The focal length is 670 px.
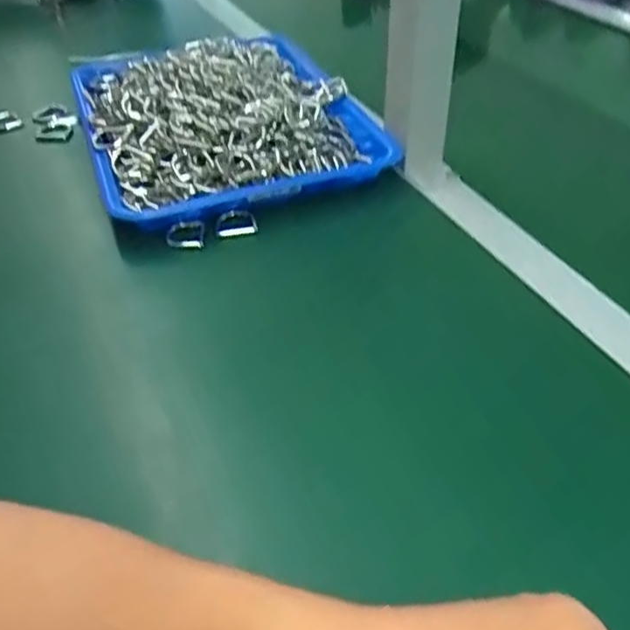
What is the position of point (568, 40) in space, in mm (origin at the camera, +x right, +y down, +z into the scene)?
(383, -414, 1017)

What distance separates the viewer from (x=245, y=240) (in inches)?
20.97

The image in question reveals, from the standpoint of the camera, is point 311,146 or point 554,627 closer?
point 554,627

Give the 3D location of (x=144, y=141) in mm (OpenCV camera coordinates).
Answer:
(-148, -150, 579)

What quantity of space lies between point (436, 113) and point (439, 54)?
51 millimetres

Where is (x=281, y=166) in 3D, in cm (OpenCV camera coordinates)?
(-2.8, -12.4, 56.0)

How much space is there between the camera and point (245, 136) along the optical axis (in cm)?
56.9

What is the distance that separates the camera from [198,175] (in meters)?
0.56

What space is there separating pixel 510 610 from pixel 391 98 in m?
0.43

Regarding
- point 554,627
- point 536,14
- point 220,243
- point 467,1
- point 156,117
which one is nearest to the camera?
point 554,627

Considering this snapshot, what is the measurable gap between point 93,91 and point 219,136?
224mm

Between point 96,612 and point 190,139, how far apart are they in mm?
415

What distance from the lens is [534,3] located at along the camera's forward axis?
99.5 centimetres

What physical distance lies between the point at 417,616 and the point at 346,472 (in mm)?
409

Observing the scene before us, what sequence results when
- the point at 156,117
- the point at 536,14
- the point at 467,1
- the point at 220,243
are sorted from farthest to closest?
the point at 467,1
the point at 536,14
the point at 156,117
the point at 220,243

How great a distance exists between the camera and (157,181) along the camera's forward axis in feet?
1.79

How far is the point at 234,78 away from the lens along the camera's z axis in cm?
61.0

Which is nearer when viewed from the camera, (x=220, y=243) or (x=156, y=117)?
(x=220, y=243)

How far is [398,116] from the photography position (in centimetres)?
56.4

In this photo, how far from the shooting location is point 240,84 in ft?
2.00

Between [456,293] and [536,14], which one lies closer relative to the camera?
[456,293]

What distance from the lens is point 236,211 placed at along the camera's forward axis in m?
0.54

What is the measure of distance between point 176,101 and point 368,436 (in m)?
0.35
